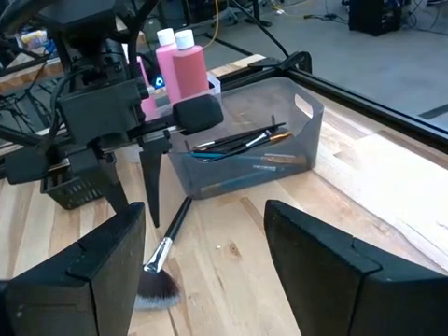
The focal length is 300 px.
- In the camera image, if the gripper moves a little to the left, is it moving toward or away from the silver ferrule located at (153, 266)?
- Toward
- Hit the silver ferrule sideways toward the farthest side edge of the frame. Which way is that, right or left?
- Right
